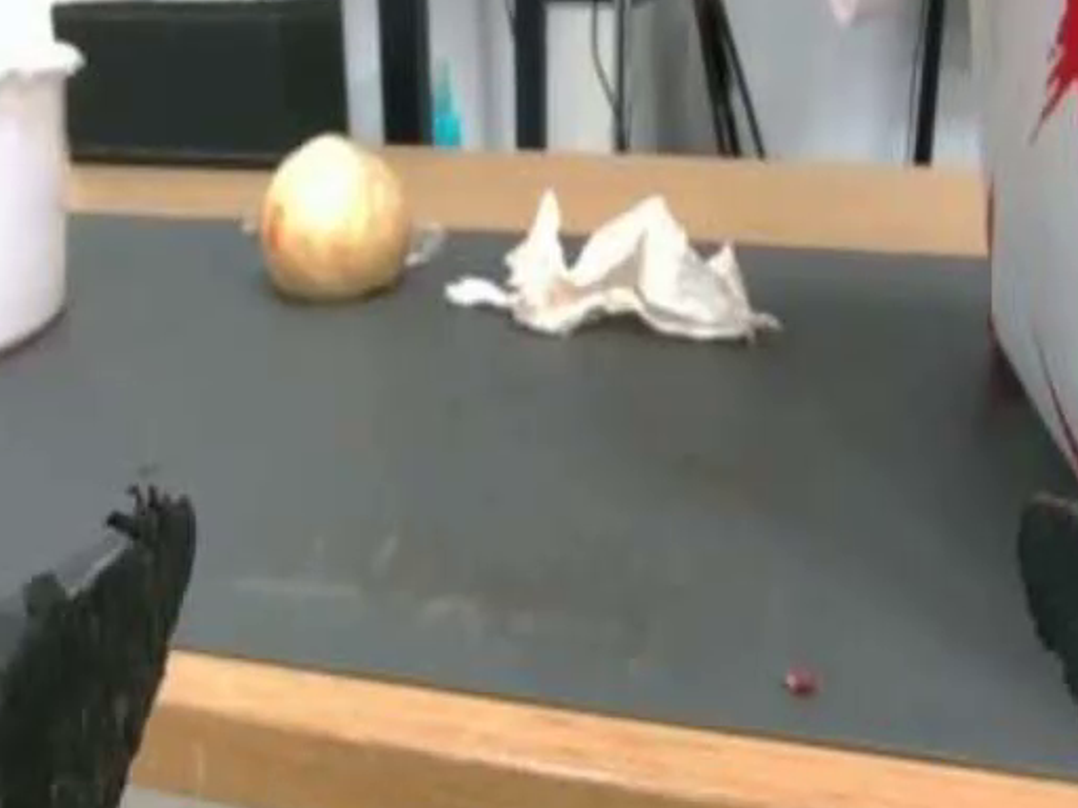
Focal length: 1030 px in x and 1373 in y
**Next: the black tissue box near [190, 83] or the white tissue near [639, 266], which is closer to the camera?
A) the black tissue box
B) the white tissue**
B)

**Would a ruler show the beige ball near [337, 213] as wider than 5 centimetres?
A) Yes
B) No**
A)

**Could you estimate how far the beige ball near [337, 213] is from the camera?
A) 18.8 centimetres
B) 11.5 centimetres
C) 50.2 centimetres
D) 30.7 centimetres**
C)

